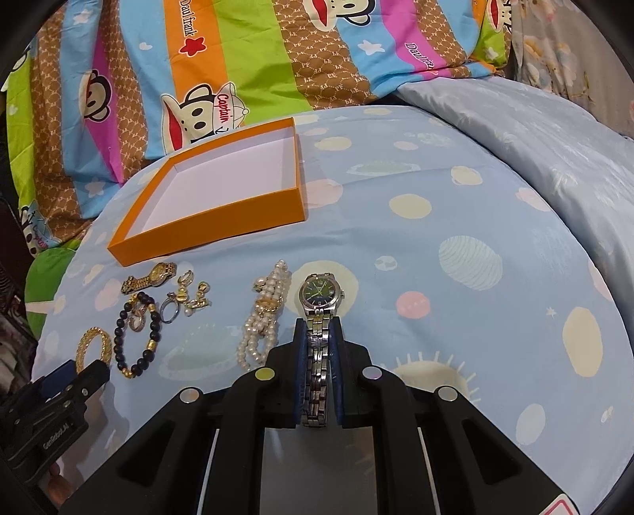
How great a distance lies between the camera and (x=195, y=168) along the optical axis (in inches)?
12.65

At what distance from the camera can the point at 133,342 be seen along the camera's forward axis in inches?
5.80

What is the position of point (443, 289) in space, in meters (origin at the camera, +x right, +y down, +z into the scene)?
(0.076, 0.014, 0.136)

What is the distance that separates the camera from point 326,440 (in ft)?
0.32

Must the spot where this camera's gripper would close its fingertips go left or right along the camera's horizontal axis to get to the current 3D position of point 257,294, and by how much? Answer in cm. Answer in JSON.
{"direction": "left", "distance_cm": 4.1}

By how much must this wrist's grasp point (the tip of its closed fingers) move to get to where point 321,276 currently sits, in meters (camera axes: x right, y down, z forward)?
(0.001, -0.031, 0.019)

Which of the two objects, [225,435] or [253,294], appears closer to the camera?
[225,435]

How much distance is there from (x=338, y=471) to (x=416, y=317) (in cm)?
9.3

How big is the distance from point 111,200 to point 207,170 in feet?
0.91

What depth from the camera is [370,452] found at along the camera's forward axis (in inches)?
3.53

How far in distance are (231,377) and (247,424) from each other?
0.247ft

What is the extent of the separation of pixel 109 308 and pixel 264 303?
0.18m

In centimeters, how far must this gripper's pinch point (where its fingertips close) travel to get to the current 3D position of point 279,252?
7.3

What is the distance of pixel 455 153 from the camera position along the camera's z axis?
0.24 metres

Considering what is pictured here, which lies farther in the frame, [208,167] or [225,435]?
[208,167]

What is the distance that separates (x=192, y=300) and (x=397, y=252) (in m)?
0.15

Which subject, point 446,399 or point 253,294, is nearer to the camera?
point 446,399

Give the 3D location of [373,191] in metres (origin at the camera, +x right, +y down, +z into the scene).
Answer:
(0.049, -0.067, 0.208)

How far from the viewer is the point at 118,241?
201mm

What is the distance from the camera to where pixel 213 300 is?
6.32 inches

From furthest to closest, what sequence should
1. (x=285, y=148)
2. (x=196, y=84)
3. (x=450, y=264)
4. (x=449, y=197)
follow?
1. (x=196, y=84)
2. (x=285, y=148)
3. (x=449, y=197)
4. (x=450, y=264)

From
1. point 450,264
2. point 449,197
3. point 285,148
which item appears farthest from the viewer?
point 285,148

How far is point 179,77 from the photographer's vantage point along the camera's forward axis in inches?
14.81

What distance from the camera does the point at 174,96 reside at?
38.7cm

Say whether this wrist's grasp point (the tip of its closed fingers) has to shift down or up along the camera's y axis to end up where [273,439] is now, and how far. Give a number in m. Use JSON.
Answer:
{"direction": "down", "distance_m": 0.050}

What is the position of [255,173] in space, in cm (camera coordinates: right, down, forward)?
(-7.3, -10.8, 26.5)

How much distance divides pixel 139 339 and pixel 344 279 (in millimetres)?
163
